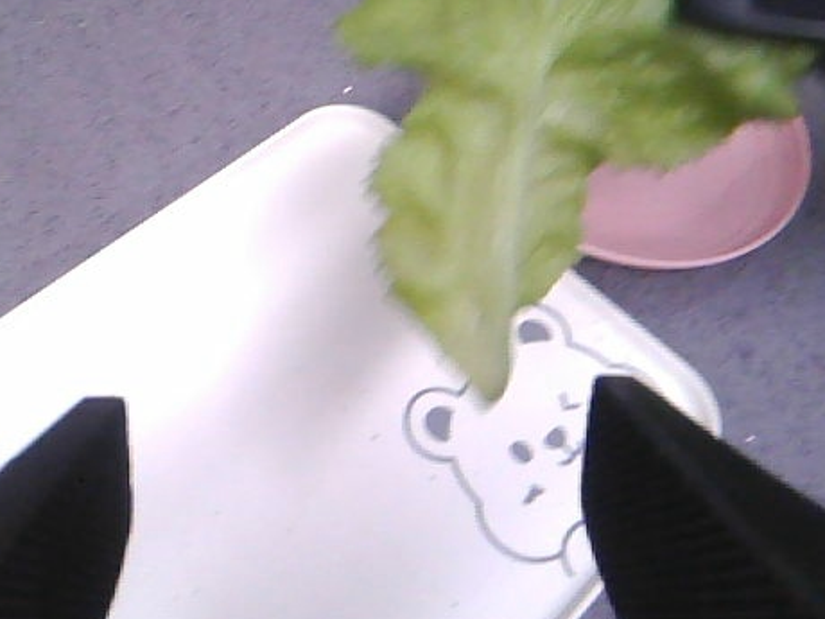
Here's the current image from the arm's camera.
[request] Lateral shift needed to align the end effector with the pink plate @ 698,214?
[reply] right 7.7 inches
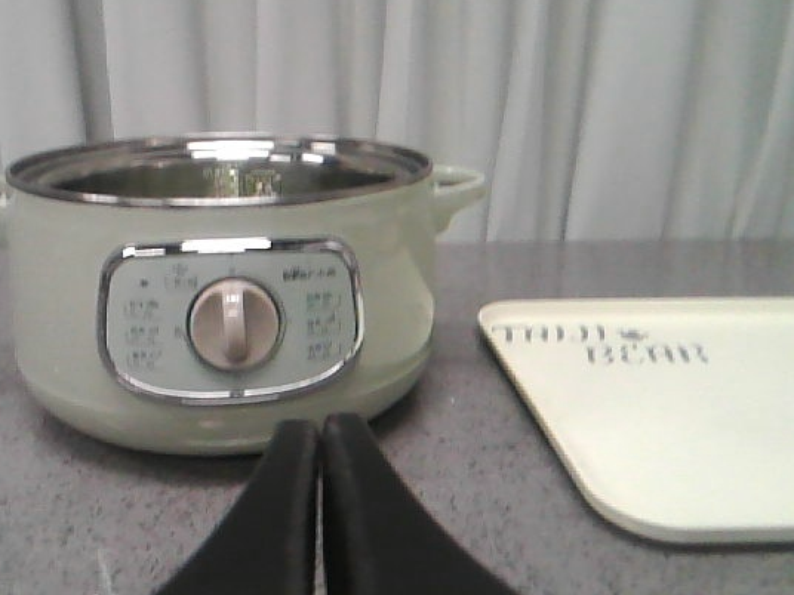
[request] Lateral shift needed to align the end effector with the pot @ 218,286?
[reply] left 1.5 inches
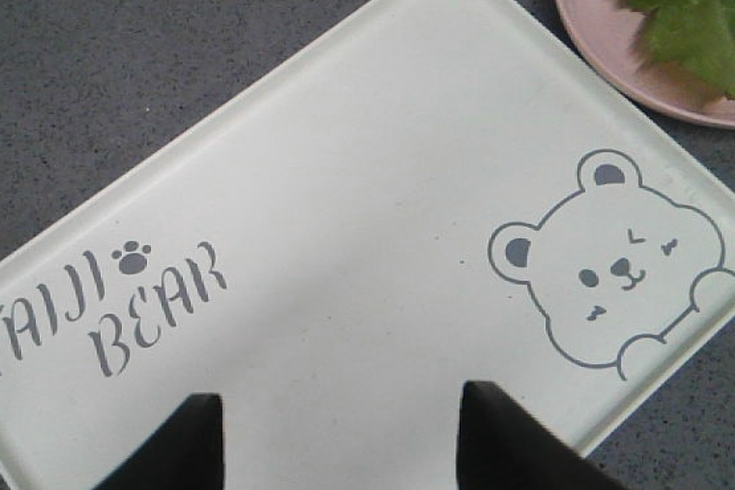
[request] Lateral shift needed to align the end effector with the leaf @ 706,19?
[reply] right 8.5 inches
